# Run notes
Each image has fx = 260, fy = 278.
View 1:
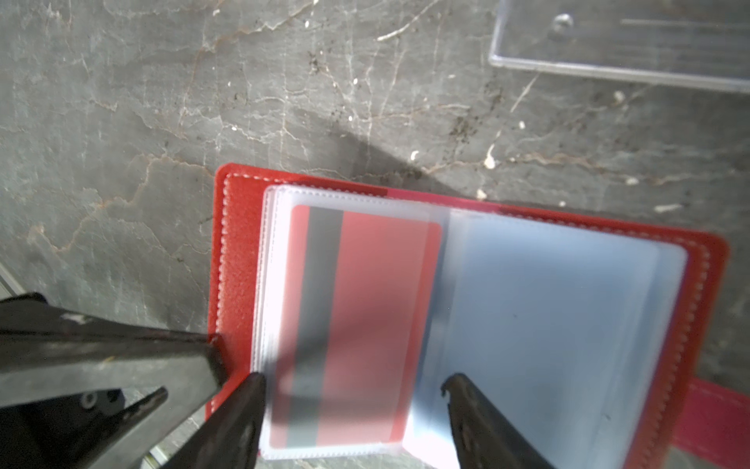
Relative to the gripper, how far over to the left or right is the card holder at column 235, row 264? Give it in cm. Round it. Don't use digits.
Left four centimetres

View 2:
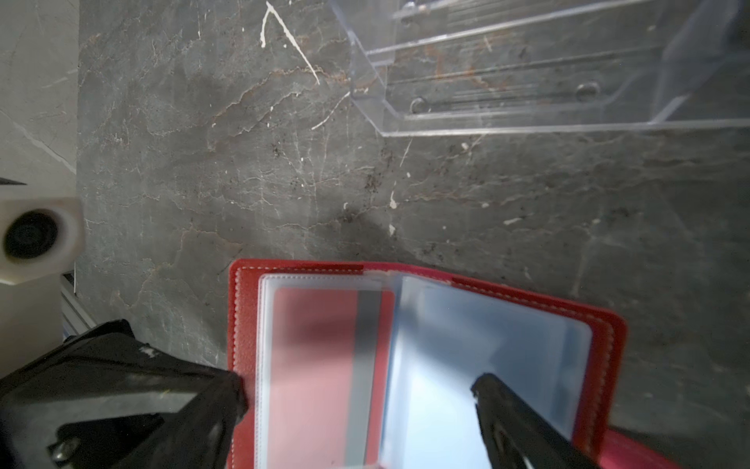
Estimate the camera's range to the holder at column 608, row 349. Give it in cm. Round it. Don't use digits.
Nine centimetres

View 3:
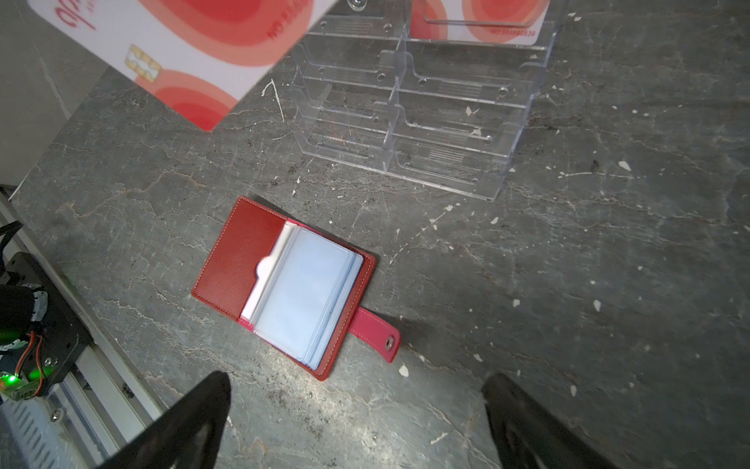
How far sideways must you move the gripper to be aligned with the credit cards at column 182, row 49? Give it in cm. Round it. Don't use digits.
Left six centimetres

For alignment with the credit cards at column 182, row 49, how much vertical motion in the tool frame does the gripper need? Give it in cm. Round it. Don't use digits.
Up ten centimetres

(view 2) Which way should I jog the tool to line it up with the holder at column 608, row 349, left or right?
Right

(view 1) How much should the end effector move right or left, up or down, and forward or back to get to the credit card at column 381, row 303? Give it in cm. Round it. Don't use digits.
Right one centimetre, then up three centimetres, then forward zero centimetres

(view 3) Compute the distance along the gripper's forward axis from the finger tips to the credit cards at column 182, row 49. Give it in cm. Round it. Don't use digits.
Four centimetres

